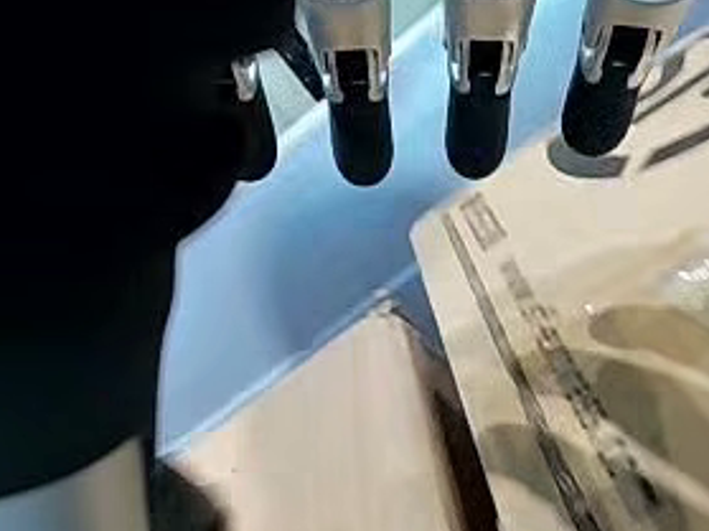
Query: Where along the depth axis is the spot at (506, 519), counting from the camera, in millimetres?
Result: 157mm.
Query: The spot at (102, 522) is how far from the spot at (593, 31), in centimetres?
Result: Approximately 10.9cm.
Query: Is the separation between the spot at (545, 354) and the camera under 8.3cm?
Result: No.
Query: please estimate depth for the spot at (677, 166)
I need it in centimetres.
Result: Looks like 22.6cm.
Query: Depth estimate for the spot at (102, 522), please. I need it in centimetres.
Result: Approximately 7.1cm.
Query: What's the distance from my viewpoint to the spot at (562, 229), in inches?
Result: Roughly 9.5in.
